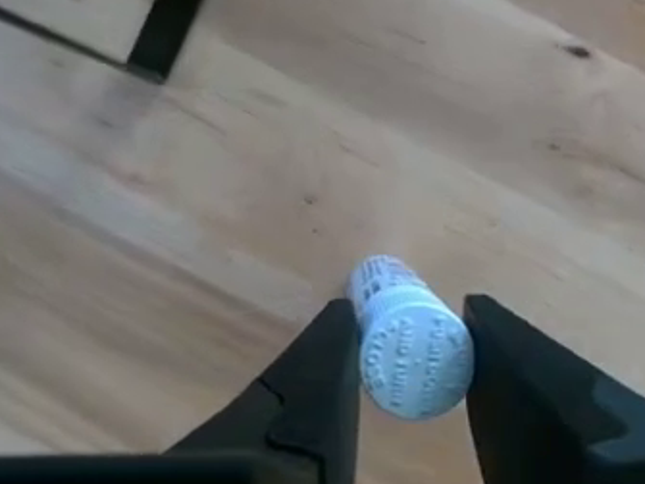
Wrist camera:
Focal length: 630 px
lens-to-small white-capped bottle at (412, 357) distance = 9.3 centimetres
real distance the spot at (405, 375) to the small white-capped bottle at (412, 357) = 0.3 centimetres
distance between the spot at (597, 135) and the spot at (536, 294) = 4.7 centimetres
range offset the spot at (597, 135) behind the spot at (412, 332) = 7.6 centimetres
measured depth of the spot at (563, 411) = 6.5 centimetres
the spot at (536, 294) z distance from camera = 17.3 centimetres
